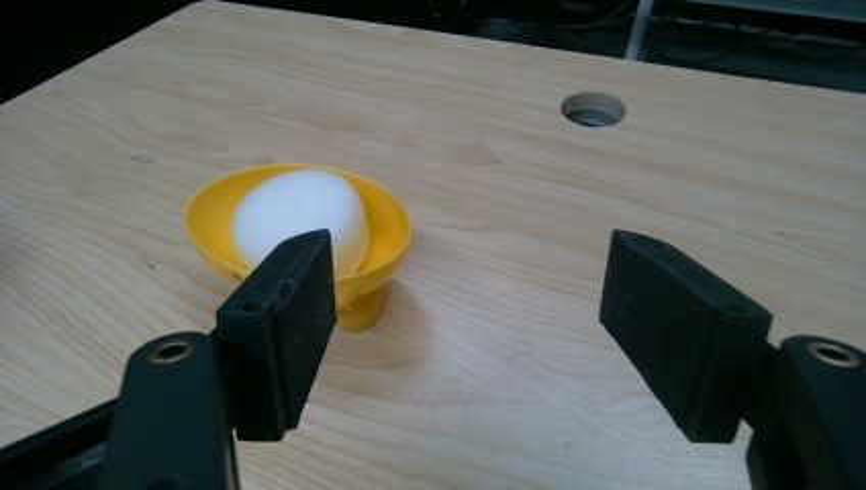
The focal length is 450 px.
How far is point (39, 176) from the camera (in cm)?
36.8
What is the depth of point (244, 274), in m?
0.203
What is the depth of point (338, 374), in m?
0.226
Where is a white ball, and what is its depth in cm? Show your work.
Pixel: (305, 201)
Edge pixels: (236, 212), (366, 227)
Size in the image = √((366 - 236)² + (227 - 212)²) = 131 px
Actual size ≈ 6.3 cm
Depth = focal length · actual size / size in the image = 450 · 6.3 / 131 = 21.6 cm
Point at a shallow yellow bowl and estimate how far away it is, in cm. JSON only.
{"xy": [362, 286], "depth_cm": 20.4}
